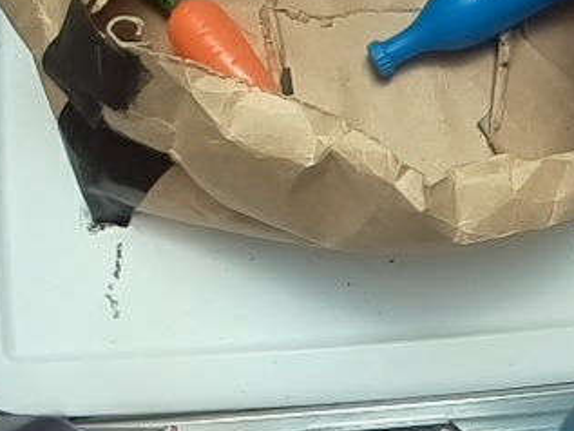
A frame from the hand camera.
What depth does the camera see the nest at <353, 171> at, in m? Its depth is about 0.170 m.
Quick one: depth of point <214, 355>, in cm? Maybe 27.7 cm.
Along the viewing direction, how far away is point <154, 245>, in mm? Around 286 mm.
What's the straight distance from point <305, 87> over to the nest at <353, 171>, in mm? approx 131 mm
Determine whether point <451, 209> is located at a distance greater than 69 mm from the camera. yep
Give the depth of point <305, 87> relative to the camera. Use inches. 11.5 in from the camera.
